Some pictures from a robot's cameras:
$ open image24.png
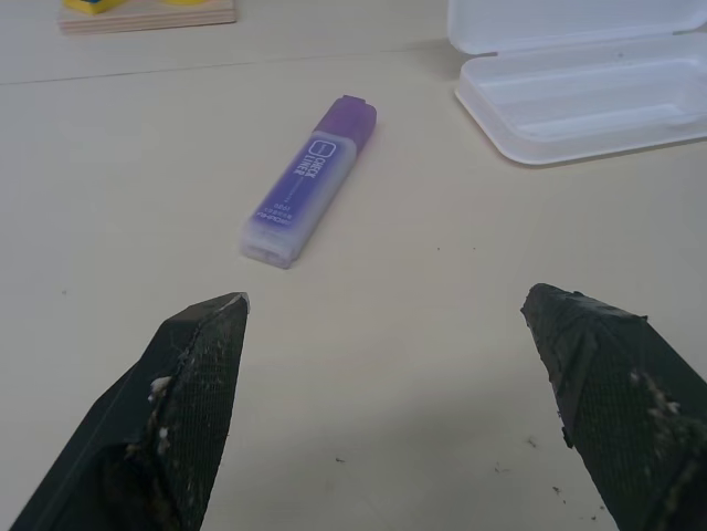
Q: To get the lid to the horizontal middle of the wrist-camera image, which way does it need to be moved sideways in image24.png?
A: left
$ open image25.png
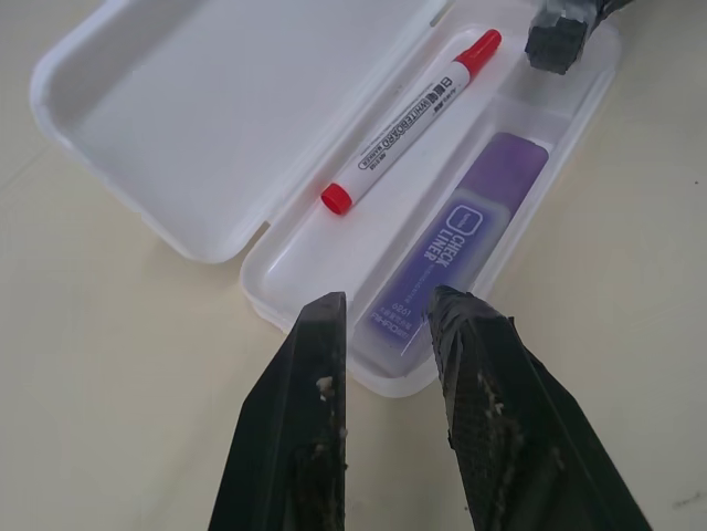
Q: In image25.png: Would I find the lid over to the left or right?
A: left
